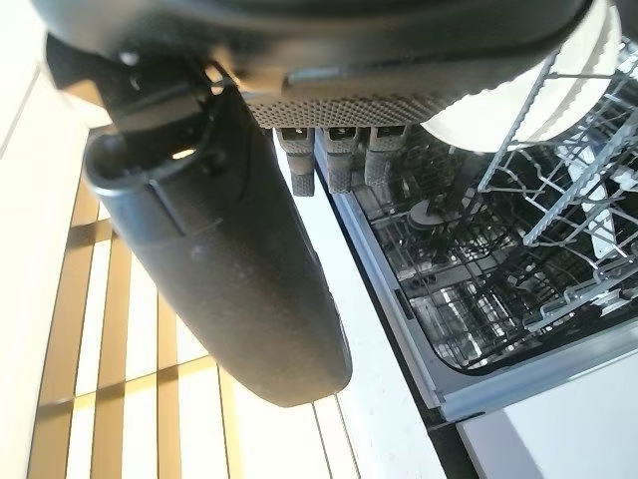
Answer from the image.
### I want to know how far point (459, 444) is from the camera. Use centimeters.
23.5 centimeters

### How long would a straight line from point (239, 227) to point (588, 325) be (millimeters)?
409 millimeters

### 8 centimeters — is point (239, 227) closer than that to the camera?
Yes

